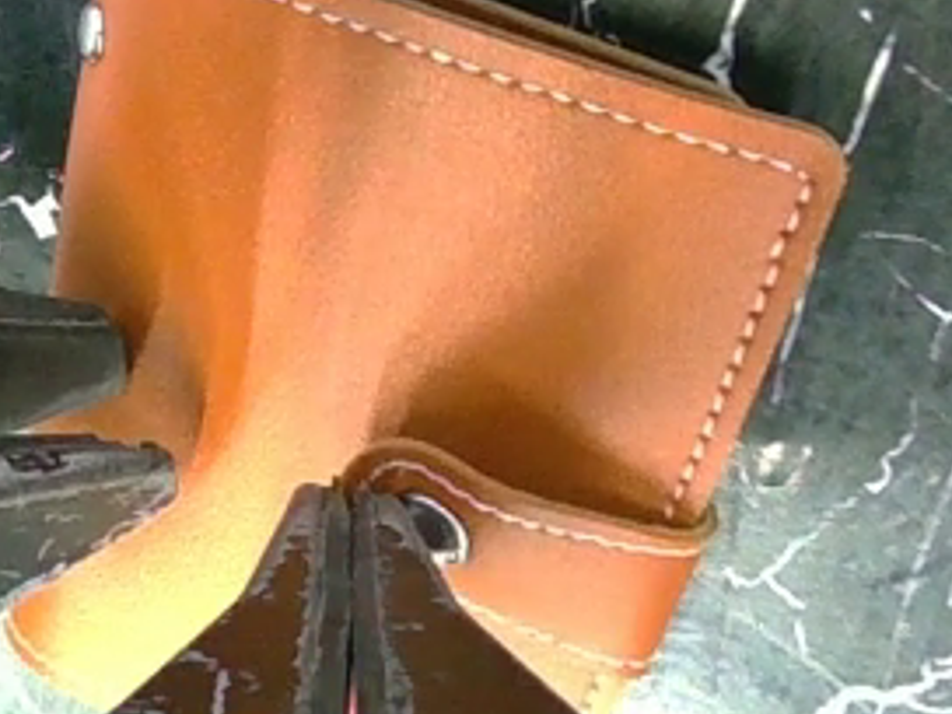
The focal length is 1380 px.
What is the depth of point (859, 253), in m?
0.14
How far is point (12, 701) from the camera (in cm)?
21.6
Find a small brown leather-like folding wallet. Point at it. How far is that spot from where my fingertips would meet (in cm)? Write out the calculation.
Where the fingertips would meet: at (354, 533), depth ~ 14.9 cm
Small brown leather-like folding wallet: at (414, 243), depth ~ 14.1 cm
Forward = object depth - fingertip depth = 14.1 - 14.9 = -0.8 cm
Right of the fingertips ~ 0.6 cm
Down from the fingertips ~ -3.1 cm
Straight-line distance = sqrt(forward**2 + right**2 + down**2) = sqrt((-0.8)**2 + 0.6**2 + (-3.1)**2) = 3.3 cm
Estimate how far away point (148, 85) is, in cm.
14.7
